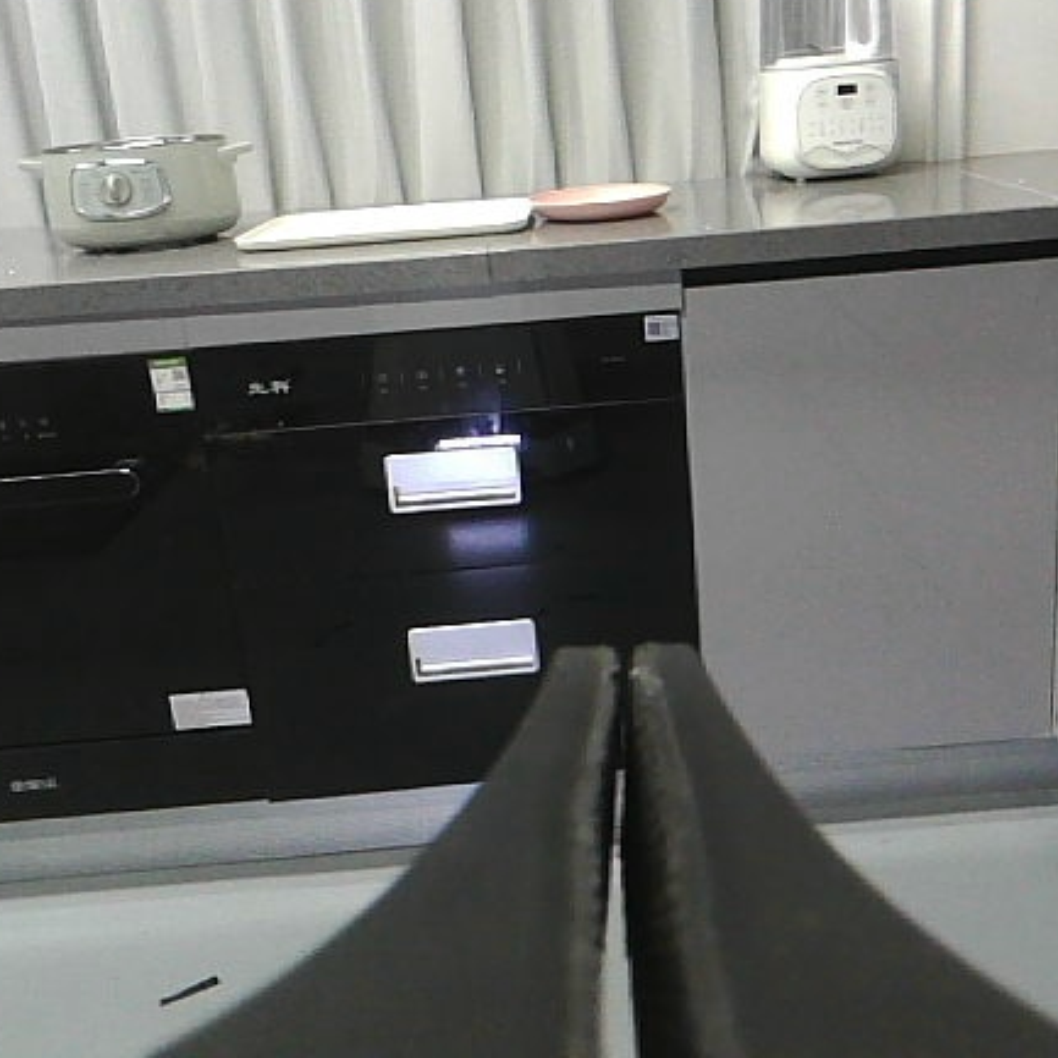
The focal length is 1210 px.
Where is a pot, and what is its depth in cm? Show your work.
Pixel: (130, 191)
Opposite edges: (133, 137), (144, 244)
Size in pixels = √((144 − 133)² + (244 − 137)²) = 108 px
Physical size ≈ 13.7 cm
Distance = focal length × physical size / size in pixels = 1210 × 13.7 / 108 = 153.5 cm
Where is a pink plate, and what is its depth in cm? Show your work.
Pixel: (614, 201)
Opposite edges: (533, 207), (665, 197)
Size in pixels = √((665 − 533)² + (207 − 197)²) = 132 px
Physical size ≈ 17.3 cm
Distance = focal length × physical size / size in pixels = 1210 × 17.3 / 132 = 158.6 cm
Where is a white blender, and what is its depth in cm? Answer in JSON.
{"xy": [831, 74], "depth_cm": 177.0}
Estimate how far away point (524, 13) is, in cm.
190.5
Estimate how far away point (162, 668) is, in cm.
156.6
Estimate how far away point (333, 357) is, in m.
1.450
